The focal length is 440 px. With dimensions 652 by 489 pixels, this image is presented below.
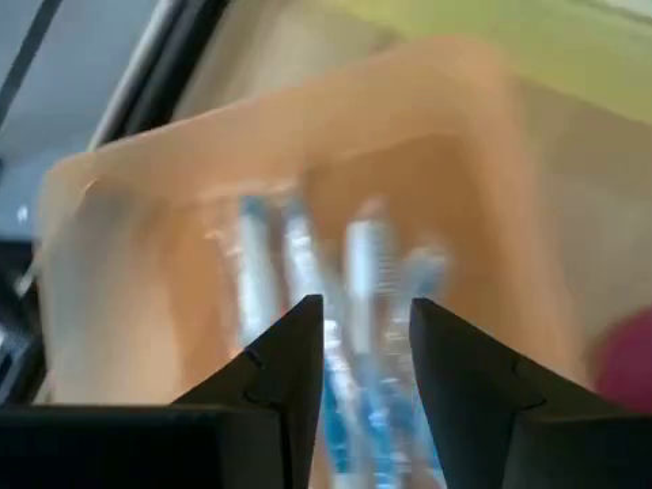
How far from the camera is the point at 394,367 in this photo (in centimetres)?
18.3

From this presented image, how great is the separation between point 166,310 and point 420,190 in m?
0.144

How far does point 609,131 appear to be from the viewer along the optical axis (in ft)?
0.620

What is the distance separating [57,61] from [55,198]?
158.3 cm

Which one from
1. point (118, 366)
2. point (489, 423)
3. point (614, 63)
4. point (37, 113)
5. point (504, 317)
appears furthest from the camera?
point (37, 113)

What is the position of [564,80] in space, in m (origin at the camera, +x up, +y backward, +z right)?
(0.070, -0.187, 0.102)

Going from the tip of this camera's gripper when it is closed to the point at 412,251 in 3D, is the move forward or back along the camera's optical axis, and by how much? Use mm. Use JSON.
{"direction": "forward", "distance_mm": 97}

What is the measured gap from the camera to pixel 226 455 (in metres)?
0.038

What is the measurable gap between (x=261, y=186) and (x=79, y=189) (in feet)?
0.265

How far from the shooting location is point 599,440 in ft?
0.142

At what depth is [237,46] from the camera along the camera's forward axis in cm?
24.2

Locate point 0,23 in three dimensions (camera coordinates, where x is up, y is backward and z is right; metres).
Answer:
(0.779, -1.544, -1.149)

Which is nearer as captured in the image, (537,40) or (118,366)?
(537,40)

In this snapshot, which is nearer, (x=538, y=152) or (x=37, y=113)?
(x=538, y=152)

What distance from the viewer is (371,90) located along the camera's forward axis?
178 mm

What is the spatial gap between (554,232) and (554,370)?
5.9cm

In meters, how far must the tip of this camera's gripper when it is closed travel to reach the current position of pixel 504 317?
0.109

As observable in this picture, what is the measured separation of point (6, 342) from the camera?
0.769 feet

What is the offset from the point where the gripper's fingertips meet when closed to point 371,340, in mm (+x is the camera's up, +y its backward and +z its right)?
(-20, -74, 8)

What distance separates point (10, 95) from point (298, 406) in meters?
1.870

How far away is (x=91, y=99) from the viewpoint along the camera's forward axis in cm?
138.7

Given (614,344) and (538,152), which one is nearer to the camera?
(614,344)

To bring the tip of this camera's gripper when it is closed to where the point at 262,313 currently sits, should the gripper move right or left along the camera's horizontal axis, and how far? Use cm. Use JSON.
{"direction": "left", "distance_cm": 4.0}

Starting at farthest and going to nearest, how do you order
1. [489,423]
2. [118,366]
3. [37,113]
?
[37,113] → [118,366] → [489,423]

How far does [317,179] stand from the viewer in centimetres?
22.0

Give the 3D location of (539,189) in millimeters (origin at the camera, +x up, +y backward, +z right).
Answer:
(24, -194, 95)

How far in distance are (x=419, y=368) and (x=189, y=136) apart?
136 mm
